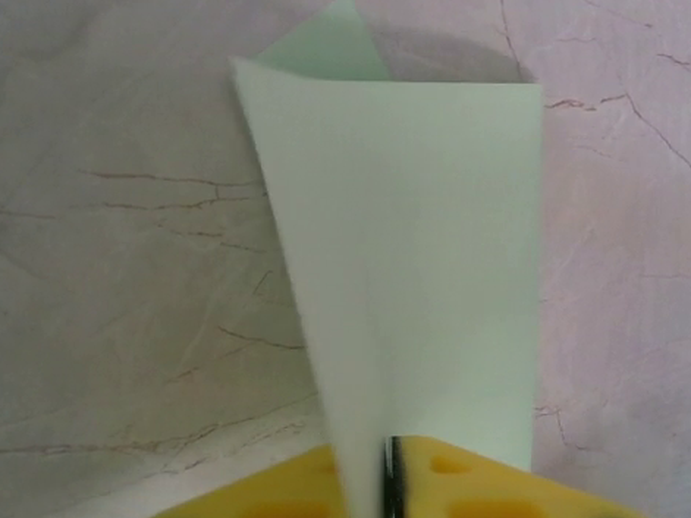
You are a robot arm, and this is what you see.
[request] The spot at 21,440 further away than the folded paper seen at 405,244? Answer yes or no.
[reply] No
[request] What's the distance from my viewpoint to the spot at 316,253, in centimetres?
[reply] The spot at 316,253 sits 11.5 centimetres from the camera.
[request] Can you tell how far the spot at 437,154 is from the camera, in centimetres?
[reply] The distance between the lens and the spot at 437,154 is 11.5 centimetres.
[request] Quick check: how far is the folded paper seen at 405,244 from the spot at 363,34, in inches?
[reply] A straight line from the folded paper seen at 405,244 to the spot at 363,34 would be 1.7 inches long.
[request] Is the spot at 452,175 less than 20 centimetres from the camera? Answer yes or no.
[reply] Yes
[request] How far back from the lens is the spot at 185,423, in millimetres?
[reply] The spot at 185,423 has a depth from the camera of 100 millimetres.
